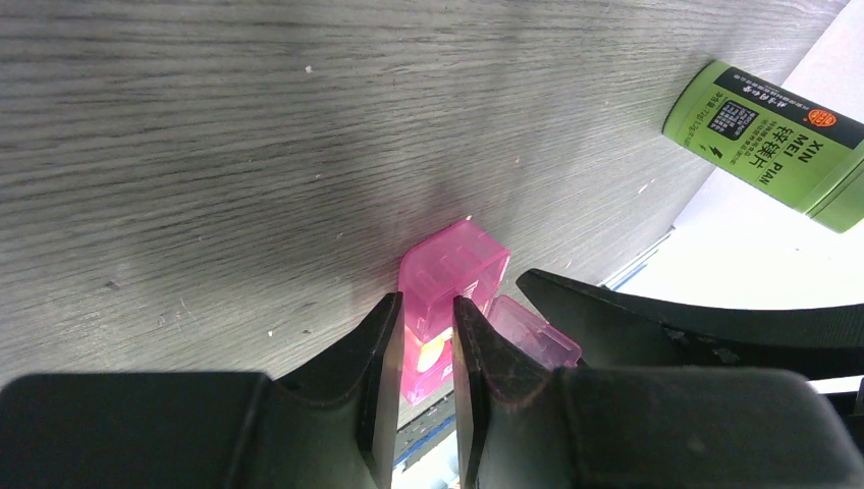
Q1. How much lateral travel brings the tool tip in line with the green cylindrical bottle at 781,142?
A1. 17.9 centimeters to the right to line up with the green cylindrical bottle at 781,142.

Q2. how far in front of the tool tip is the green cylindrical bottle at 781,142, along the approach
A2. About 9.7 centimeters.

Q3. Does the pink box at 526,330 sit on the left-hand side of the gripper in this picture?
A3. no

